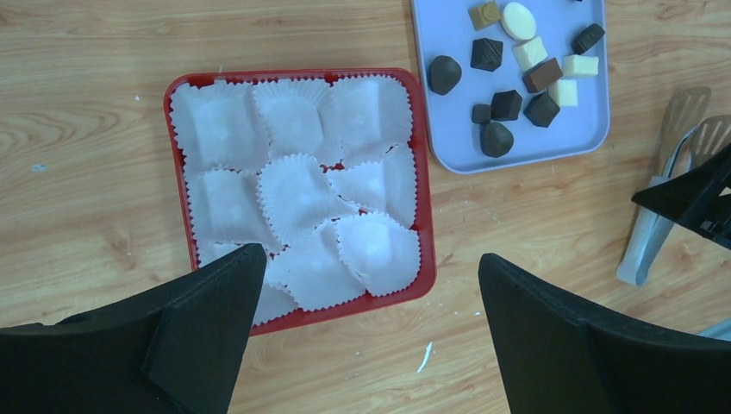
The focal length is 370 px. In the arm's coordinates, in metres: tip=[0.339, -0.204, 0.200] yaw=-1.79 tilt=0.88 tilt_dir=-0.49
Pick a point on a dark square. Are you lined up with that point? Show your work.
Dark square: pixel (485, 47)
Going straight down, the gripper lands at: (310, 226)
Gap right in the picture ≈ 0.162 m
Gap up in the picture ≈ 0.168 m
Picture right, in the arm's axes = (cos(yaw), sin(yaw)) = (cos(-1.79), sin(-1.79)) = (-0.217, -0.976)
Picture up, in the arm's axes = (-sin(yaw), cos(yaw)) = (0.976, -0.217)
Move = gap right × picture right + gap up × picture up = 0.162 × (-0.217, -0.976) + 0.168 × (0.976, -0.217) = (0.129, -0.195) m
Target = tip + move = (0.339, -0.204) + (0.129, -0.195) = (0.468, -0.399) m
Distance to move = √(0.129² + (-0.195)²) = 0.234 m
Lined up (within 0.02 m)? 0.234 ≥ 0.02, so no
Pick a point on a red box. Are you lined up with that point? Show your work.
Red box: pixel (300, 318)
Going straight down, the gripper lands at: (310, 226)
Gap right in the picture ≈ -0.010 m
Gap up in the picture ≈ -0.070 m
Picture right, in the arm's axes = (cos(yaw), sin(yaw)) = (cos(-1.79), sin(-1.79)) = (-0.217, -0.976)
Picture up, in the arm's axes = (-sin(yaw), cos(yaw)) = (0.976, -0.217)
Move = gap right × picture right + gap up × picture up = -0.010 × (-0.217, -0.976) + (-0.070) × (0.976, -0.217) = (-0.066, 0.025) m
Target = tip + move = (0.339, -0.204) + (-0.066, 0.025) = (0.273, -0.179) m
Distance to move = √((-0.066)² + 0.025²) = 0.071 m
Lined up (within 0.02 m)? 0.071 ≥ 0.02, so no
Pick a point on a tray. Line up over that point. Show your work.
Tray: pixel (574, 135)
Going straight down, the gripper lands at: (310, 226)
Gap right in the picture ≈ 0.291 m
Gap up in the picture ≈ 0.097 m
Picture right, in the arm's axes = (cos(yaw), sin(yaw)) = (cos(-1.79), sin(-1.79)) = (-0.217, -0.976)
Picture up, in the arm's axes = (-sin(yaw), cos(yaw)) = (0.976, -0.217)
Move = gap right × picture right + gap up × picture up = 0.291 × (-0.217, -0.976) + 0.097 × (0.976, -0.217) = (0.032, -0.305) m
Target = tip + move = (0.339, -0.204) + (0.032, -0.305) = (0.371, -0.509) m
Distance to move = √(0.032² + (-0.305)²) = 0.307 m
Lined up before the move (within 0.02 m)? 0.307 ≥ 0.02, so no
